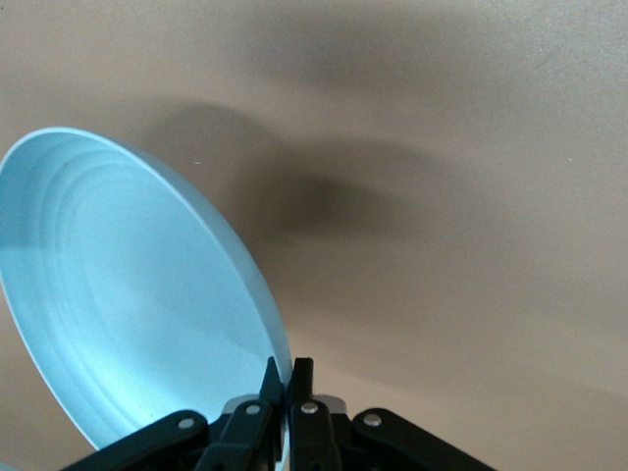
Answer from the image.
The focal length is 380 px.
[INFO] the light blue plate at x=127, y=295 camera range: 7.9 inches
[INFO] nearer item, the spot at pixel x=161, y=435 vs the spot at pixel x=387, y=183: the spot at pixel x=161, y=435
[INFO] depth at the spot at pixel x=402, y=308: 11.6 inches
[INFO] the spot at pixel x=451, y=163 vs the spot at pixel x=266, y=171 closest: the spot at pixel x=451, y=163
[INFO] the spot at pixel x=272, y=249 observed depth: 12.1 inches
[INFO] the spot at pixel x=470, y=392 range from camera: 12.3 inches
